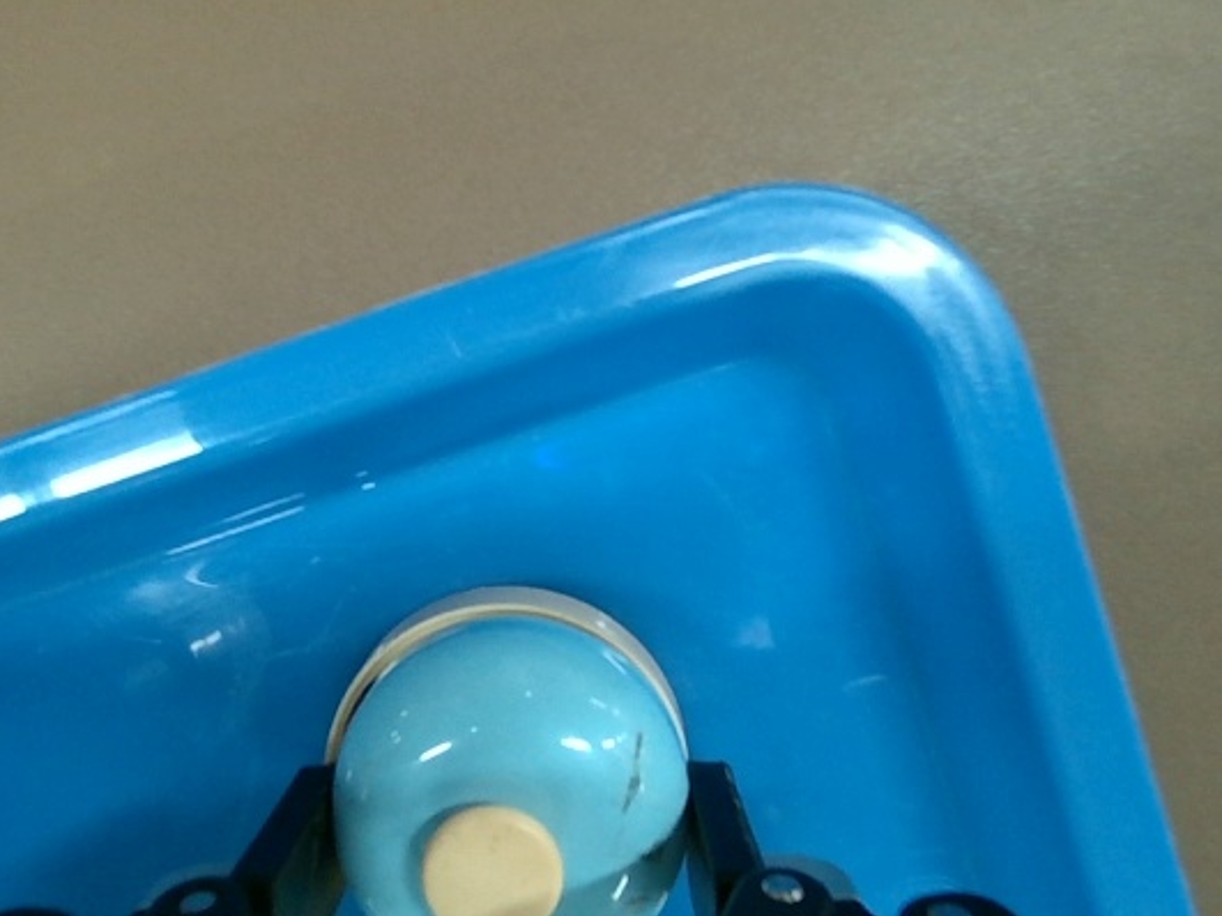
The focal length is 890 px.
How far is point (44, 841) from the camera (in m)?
0.17
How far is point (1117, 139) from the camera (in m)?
0.16
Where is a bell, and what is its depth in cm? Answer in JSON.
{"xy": [507, 811], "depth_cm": 12.2}
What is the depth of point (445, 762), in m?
0.13
